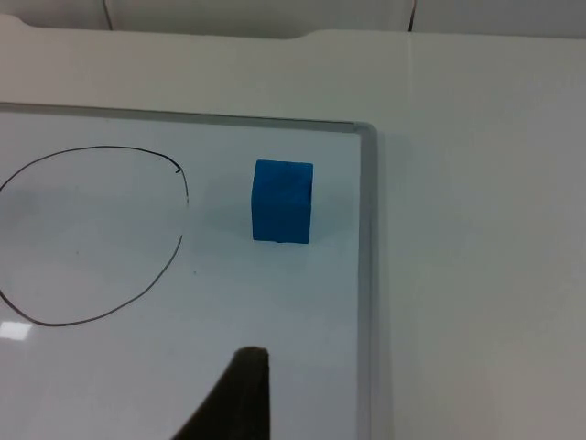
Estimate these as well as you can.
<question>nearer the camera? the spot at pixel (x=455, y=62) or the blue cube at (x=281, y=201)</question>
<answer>the blue cube at (x=281, y=201)</answer>
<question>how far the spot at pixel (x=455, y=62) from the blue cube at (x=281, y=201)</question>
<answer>around 35.0 cm</answer>
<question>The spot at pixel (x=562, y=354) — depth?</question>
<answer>around 41.4 cm</answer>
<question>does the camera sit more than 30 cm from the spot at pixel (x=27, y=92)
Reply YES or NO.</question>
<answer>YES</answer>
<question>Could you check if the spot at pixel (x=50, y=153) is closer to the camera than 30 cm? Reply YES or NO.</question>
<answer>NO</answer>
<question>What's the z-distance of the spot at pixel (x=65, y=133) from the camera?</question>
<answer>around 57.2 cm</answer>
